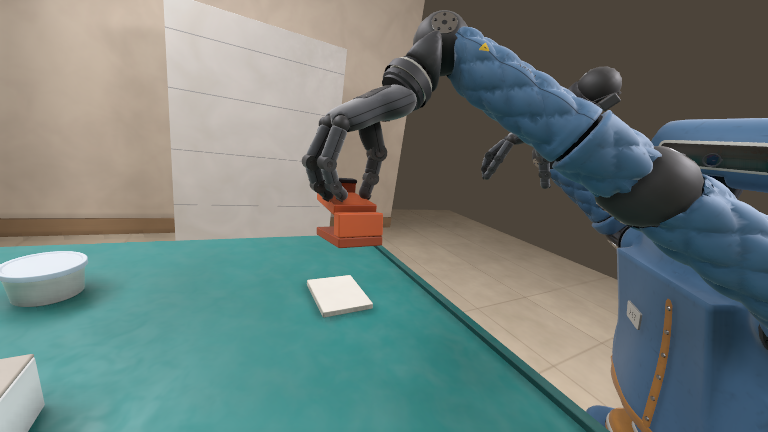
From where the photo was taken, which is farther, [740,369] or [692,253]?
[740,369]

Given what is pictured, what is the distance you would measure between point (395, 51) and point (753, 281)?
3484 millimetres

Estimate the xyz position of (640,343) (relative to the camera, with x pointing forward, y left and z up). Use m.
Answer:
(0.611, -0.565, -0.281)

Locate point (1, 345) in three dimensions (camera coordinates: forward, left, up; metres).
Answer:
(0.351, 0.484, -0.164)

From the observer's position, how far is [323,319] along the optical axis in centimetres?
49.2

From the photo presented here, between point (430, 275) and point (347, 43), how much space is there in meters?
2.511

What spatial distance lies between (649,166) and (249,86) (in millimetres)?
2338

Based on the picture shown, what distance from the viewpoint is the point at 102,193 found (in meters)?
2.336

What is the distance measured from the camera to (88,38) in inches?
80.61

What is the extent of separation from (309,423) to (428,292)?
372 mm

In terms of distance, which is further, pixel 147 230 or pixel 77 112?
pixel 147 230

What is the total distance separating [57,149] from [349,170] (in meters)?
2.416

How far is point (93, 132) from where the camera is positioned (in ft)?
7.231

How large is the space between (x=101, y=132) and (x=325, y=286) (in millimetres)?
2826

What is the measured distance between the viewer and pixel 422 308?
1.874 feet

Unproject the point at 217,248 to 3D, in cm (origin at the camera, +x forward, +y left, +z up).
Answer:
(69.6, 41.8, -8.2)

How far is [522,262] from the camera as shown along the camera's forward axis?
10.667 ft

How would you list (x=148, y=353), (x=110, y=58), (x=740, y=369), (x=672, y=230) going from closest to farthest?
1. (x=672, y=230)
2. (x=148, y=353)
3. (x=740, y=369)
4. (x=110, y=58)

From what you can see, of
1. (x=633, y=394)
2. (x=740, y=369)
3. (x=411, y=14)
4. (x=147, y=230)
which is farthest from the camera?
(x=411, y=14)

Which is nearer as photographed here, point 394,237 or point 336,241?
point 336,241

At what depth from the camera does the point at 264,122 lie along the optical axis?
7.059ft

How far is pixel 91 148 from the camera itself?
222.5 cm

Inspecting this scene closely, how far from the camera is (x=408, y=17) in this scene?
3124mm
